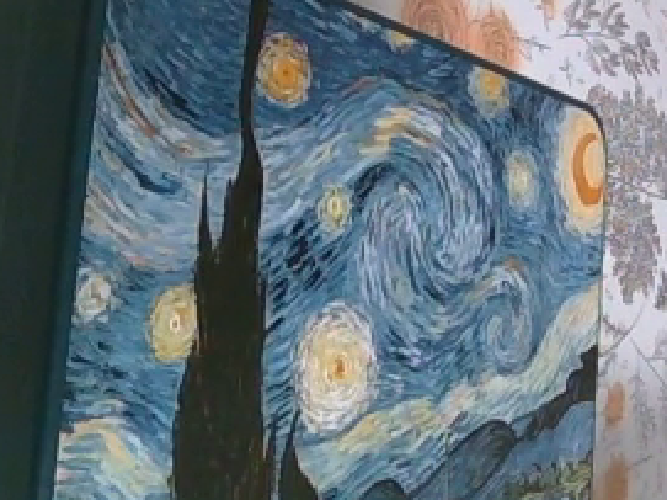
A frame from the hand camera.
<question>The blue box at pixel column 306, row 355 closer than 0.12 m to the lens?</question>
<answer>no</answer>
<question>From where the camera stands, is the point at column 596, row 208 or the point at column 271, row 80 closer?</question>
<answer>The point at column 271, row 80 is closest.</answer>
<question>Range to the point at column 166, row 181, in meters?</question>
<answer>That's 0.145 m.</answer>
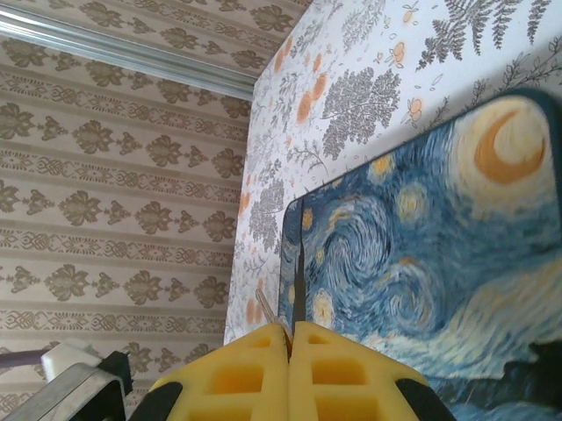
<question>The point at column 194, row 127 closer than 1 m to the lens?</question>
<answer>yes</answer>
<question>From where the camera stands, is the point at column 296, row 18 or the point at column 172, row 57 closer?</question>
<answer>The point at column 296, row 18 is closest.</answer>
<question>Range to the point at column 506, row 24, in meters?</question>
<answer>That's 0.181 m.</answer>
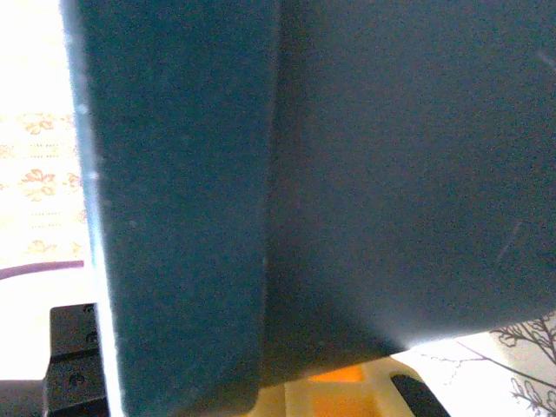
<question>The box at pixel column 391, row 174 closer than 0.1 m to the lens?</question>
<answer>yes</answer>
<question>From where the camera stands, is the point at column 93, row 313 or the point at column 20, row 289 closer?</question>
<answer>The point at column 93, row 313 is closest.</answer>
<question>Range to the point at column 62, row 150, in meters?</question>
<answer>That's 0.689 m.</answer>
